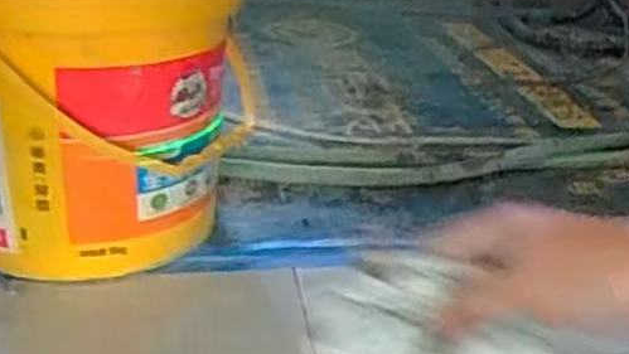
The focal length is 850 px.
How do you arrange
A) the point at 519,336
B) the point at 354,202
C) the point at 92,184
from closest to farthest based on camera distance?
the point at 519,336
the point at 92,184
the point at 354,202

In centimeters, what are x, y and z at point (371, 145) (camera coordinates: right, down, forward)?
(6.3, -3.5, 93.2)

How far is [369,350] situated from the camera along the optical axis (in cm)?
45.8

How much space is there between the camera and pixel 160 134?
64.2 cm

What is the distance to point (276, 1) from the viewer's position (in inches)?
60.38

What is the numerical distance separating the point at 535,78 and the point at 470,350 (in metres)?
0.892

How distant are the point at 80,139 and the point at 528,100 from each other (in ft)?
2.428

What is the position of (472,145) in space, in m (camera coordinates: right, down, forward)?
(0.179, -0.036, 0.950)

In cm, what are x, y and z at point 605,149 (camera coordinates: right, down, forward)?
(34.3, -3.2, 96.8)

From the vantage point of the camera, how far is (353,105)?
1.086 meters

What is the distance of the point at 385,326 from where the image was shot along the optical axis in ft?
1.494

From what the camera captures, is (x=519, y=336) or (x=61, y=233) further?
(x=61, y=233)

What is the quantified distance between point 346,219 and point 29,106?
302 millimetres

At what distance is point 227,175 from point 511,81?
0.576 meters

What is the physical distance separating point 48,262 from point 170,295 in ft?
0.311

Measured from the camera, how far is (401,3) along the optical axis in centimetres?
163.5

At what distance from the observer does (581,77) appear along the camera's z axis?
1.284 m

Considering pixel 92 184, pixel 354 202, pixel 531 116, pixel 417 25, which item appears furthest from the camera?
pixel 417 25

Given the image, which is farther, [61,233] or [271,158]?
[271,158]

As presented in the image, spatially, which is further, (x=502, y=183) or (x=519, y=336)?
(x=502, y=183)

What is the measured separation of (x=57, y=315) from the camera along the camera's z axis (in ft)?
2.184

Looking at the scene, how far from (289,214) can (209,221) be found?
8.0 centimetres

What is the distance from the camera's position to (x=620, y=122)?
1.105 m
